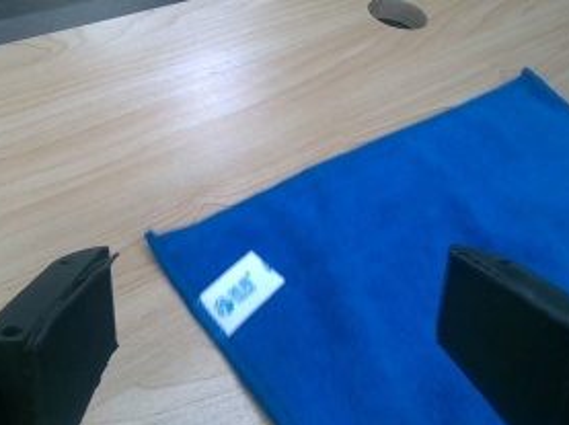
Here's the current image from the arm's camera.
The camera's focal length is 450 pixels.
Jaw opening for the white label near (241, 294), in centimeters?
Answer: About 2.3 cm across.
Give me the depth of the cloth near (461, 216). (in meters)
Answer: 0.231 m from the camera.
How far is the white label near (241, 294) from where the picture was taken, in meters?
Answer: Looks like 0.192 m.
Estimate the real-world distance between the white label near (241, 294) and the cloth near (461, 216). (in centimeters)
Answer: Estimated: 12.7 cm.
